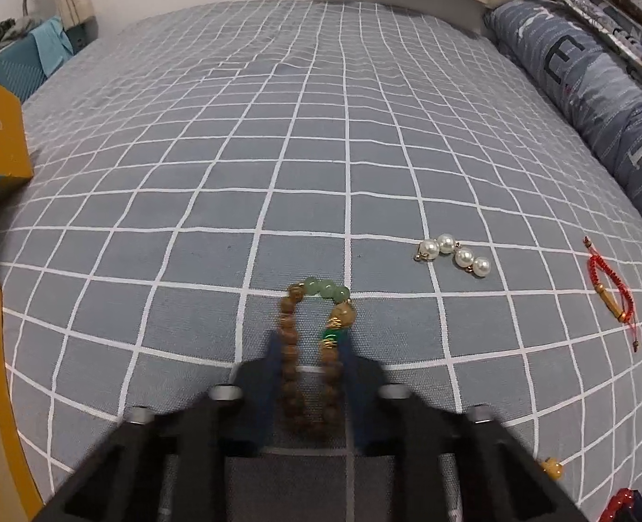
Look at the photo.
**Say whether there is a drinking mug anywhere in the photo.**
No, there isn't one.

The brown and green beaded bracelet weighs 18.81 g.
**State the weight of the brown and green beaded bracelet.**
18.81 g

**Depth estimate for the surface at (82, 353), please. Measure in centimetres. Roughly is fine. Format: JSON**
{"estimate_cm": 10}

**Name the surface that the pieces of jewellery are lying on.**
A bed with a checked sheet

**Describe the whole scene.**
A dark two-fingered gripper reaches over a bed covered with a grey sheet patterned with white grid lines. A brown and green beaded bracelet lies between its fingers, with a small cluster of pearl-like beads and a red and gold braided piece to the right. Folded dark fabric with printed letters lies along the right side, and yellow objects show at the left edge.

**I want to know how far the grey checked bedsheet at pixel (264, 130) is from the camera. Measure in centimetres. Roughly is fine. Format: JSON**
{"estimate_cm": 23}

**camera to the surface at (364, 508) distance pls
Measure in centimetres. Roughly is fine. Format: JSON**
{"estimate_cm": 8}

